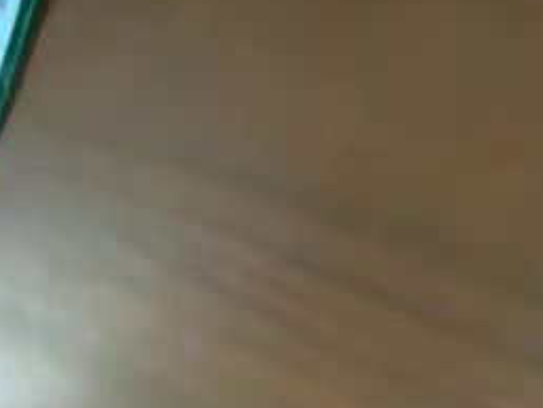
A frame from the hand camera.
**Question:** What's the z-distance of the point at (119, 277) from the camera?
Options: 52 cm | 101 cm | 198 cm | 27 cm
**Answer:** 27 cm

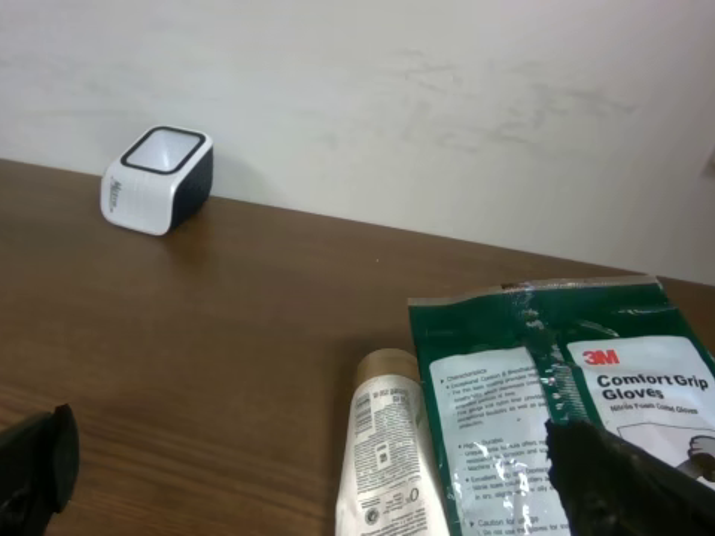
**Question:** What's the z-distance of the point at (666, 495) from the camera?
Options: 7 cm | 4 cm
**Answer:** 7 cm

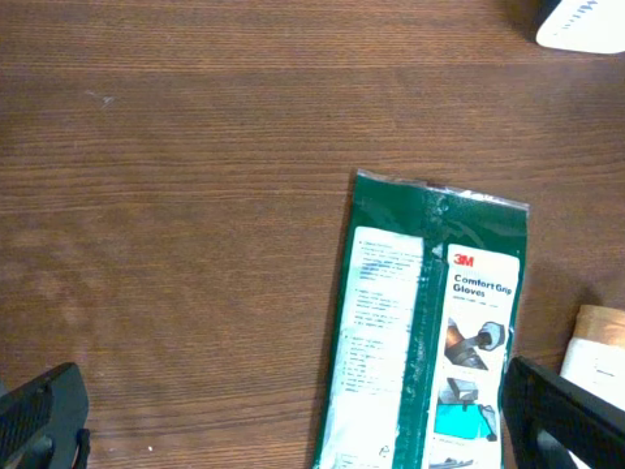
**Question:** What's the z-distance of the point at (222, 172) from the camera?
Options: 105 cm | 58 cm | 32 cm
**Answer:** 32 cm

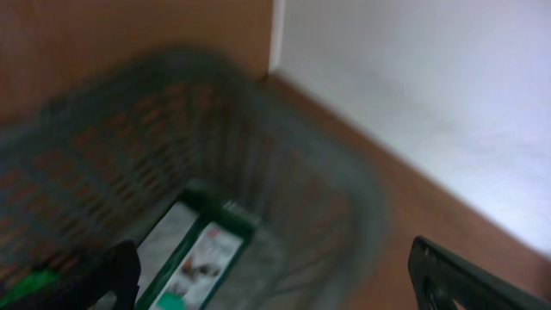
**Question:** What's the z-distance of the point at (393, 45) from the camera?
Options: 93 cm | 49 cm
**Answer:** 49 cm

